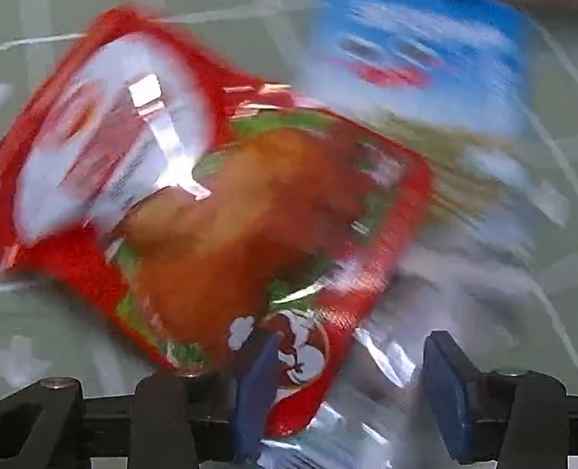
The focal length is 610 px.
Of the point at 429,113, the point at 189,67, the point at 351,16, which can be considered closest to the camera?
the point at 189,67

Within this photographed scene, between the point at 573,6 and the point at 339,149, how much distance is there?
0.706 ft

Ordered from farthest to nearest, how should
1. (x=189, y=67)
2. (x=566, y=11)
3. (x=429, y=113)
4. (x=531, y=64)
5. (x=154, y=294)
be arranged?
(x=566, y=11) > (x=531, y=64) > (x=429, y=113) > (x=189, y=67) > (x=154, y=294)

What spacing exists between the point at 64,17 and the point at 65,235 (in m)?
0.110

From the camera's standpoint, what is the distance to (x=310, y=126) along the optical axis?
0.603 feet

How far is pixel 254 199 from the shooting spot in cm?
17.0

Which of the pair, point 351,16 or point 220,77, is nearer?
point 220,77

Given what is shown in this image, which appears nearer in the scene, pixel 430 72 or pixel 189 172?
pixel 189 172

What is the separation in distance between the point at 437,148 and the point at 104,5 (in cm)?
14.7

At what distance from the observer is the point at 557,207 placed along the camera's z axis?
0.229 metres

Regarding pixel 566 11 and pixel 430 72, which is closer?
pixel 430 72

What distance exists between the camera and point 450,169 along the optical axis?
0.197m

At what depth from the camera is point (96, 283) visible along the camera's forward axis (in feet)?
0.534

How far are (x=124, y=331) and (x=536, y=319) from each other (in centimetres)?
13.7

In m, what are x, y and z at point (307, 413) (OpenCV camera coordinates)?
(0.004, 0.045, 0.149)

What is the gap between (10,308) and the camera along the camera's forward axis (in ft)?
0.542

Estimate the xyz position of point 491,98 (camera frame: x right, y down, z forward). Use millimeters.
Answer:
(77, -52, 220)

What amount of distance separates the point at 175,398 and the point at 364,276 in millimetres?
84

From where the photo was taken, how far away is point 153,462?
0.247ft

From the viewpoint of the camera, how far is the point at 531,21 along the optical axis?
292 mm

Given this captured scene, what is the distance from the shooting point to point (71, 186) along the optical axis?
6.58 inches

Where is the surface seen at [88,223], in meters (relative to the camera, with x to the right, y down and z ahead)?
(-0.057, -0.002, 0.166)

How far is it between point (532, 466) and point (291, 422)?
3.31 inches
